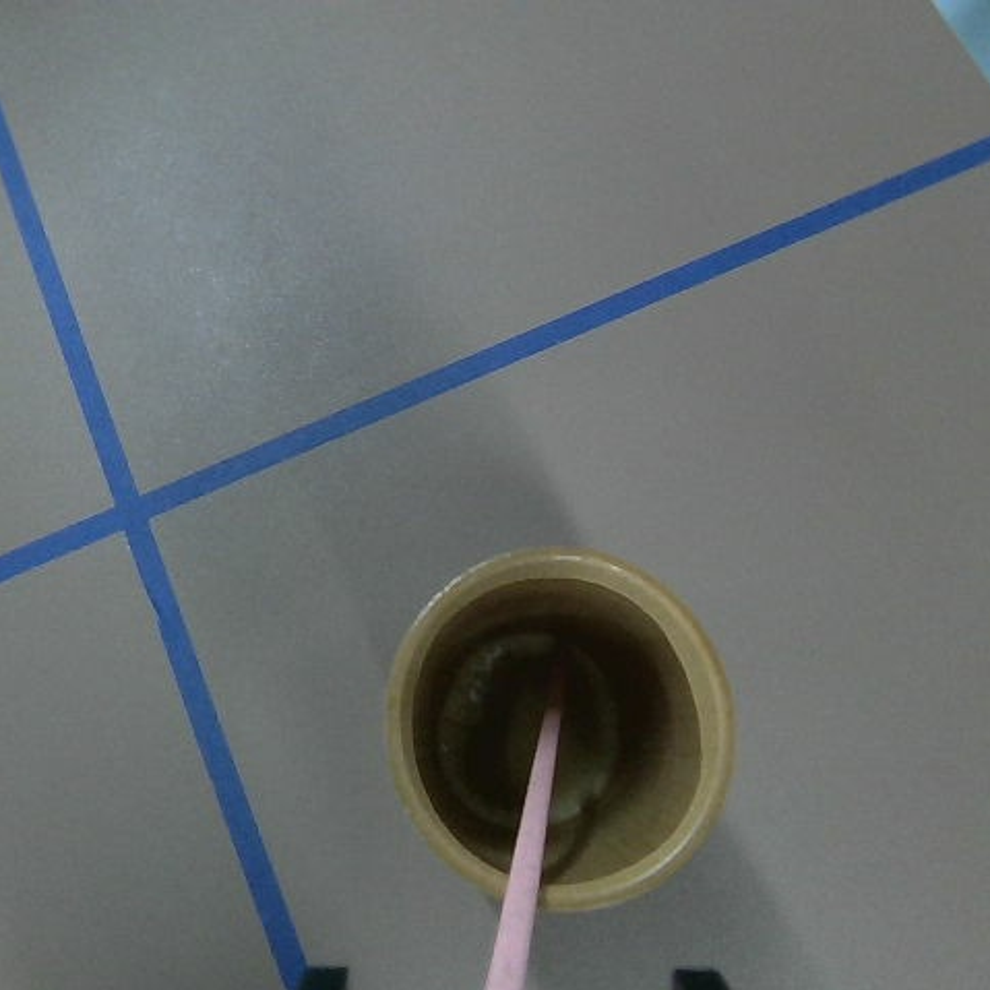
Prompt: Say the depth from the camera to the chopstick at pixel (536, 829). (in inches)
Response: 8.9 in

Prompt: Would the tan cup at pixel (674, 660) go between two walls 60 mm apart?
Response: Nope

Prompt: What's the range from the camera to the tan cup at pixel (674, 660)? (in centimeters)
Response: 23.7 cm

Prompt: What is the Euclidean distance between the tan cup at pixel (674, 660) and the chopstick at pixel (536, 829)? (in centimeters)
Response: 5.3 cm

